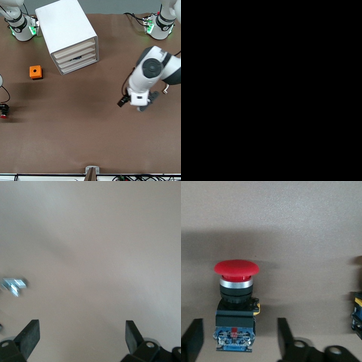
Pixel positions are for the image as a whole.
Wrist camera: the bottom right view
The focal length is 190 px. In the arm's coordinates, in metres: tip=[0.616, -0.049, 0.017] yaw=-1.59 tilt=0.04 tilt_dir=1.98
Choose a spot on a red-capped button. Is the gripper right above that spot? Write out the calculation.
Red-capped button: pixel (237, 301)
Where the gripper would land: (239, 325)
Offset right in the picture ~ -0.001 m
Offset up in the picture ~ 0.025 m
Picture right, in the arm's axes = (cos(yaw), sin(yaw)) = (cos(-1.59), sin(-1.59)) = (-0.019, -1.000)
Picture up, in the arm's axes = (-sin(yaw), cos(yaw)) = (1.000, -0.019)
Move = offset right * picture right + offset up * picture up = -0.001 * (-0.019, -1.000) + 0.025 * (1.000, -0.019) = (0.025, 0.001) m
Goal = tip + move = (0.616, -0.049) + (0.025, 0.001) = (0.641, -0.048) m
Length of the move = sqrt(0.025**2 + 0.001**2) = 0.025 m
Lined up (within 0.02 m)? 0.025 >= 0.02, so no
